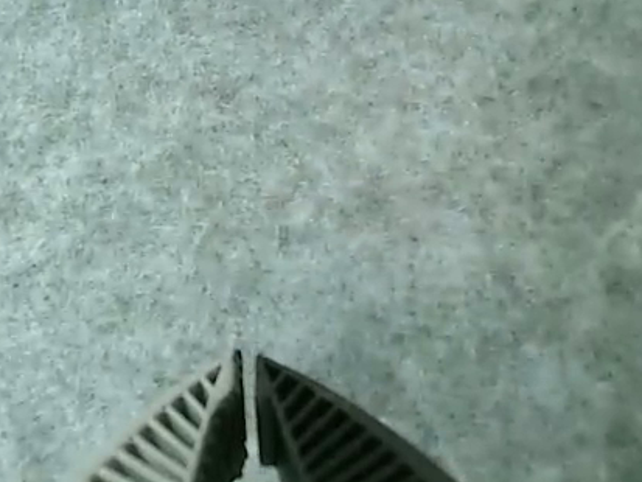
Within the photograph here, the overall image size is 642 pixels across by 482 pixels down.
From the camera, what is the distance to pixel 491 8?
6.74 inches

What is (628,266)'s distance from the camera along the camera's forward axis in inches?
5.93

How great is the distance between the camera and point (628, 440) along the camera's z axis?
142mm

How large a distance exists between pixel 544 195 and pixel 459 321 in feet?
0.112

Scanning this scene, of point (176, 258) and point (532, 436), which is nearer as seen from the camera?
point (532, 436)

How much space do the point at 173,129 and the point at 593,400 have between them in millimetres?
115

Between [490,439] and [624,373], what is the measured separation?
31 mm

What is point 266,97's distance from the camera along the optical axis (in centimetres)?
17.4

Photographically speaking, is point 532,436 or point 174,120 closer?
point 532,436

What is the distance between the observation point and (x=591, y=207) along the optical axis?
15.5 centimetres

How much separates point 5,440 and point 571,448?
12.6 cm

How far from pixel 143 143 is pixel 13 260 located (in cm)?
4.3

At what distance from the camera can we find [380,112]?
0.552 ft

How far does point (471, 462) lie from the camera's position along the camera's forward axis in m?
0.145

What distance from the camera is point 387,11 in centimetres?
17.5

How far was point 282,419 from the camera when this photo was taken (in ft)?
0.362

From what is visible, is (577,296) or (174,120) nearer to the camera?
(577,296)

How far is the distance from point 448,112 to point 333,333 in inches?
2.28

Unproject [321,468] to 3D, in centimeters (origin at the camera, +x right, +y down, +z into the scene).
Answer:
(0.0, 3.2, 9.8)

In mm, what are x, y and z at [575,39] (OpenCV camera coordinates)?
(59, -46, 166)

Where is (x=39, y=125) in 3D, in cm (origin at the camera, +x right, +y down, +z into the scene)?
(-7.1, -2.9, 18.1)
